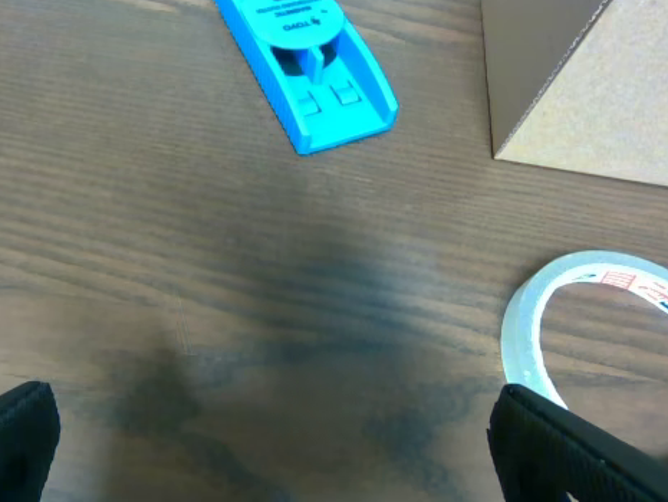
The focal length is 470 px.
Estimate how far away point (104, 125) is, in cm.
22.8
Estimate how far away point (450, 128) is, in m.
0.238
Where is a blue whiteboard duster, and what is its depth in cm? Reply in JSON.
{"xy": [319, 76], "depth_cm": 23.5}
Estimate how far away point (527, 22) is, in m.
0.216
